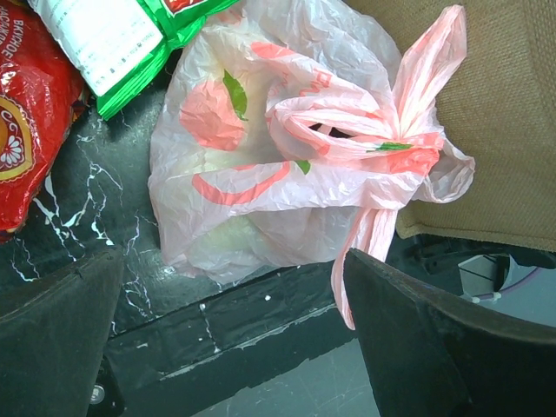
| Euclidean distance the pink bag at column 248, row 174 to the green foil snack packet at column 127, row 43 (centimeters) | 14.5 |
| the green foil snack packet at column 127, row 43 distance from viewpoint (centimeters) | 28.5 |
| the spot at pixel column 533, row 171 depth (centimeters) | 30.9 |
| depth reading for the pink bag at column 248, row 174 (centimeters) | 26.6 |
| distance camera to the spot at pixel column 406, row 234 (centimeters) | 50.3 |
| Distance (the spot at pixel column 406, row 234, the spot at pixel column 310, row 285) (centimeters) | 14.5 |
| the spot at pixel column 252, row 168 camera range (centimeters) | 27.2 |
